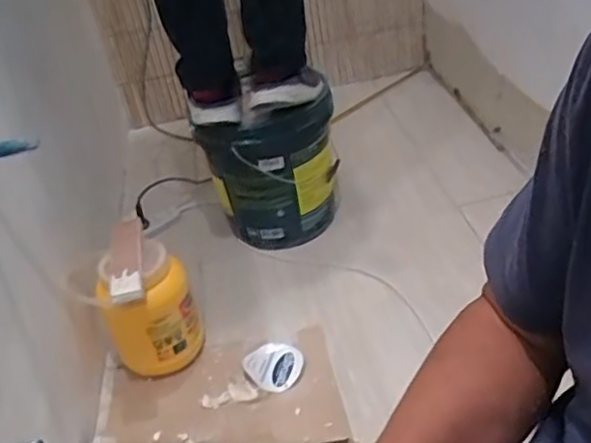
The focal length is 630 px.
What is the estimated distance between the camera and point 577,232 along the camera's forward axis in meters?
0.341

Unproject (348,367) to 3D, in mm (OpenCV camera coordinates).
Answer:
(95, 262, 1137)

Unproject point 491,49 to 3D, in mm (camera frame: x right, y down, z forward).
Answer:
(460, -405, 1488)

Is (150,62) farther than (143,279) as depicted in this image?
Yes

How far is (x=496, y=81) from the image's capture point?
165.1 centimetres

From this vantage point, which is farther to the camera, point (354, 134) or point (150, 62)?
point (150, 62)

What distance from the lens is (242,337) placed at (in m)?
1.207

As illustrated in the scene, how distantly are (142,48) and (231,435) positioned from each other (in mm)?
1244

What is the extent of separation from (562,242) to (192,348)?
906mm

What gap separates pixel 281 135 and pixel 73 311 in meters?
0.505

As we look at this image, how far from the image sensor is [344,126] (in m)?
1.733

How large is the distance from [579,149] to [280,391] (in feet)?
2.773

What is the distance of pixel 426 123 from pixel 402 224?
38.3 centimetres

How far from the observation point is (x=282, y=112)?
1.211 meters

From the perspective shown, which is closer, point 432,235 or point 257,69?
point 257,69

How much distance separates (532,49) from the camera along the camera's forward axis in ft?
4.824

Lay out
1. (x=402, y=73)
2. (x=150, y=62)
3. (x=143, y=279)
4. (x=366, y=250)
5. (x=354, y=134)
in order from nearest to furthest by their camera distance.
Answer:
1. (x=143, y=279)
2. (x=366, y=250)
3. (x=354, y=134)
4. (x=150, y=62)
5. (x=402, y=73)

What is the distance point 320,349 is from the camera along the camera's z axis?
1180mm

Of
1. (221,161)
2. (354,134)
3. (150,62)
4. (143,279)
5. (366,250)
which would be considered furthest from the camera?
(150,62)

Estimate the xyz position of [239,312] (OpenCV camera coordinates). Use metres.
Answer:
(-0.110, 0.179, 1.246)

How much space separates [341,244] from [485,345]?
996 mm

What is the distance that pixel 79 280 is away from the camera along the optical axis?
1.136m

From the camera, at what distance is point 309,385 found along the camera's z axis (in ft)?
3.598
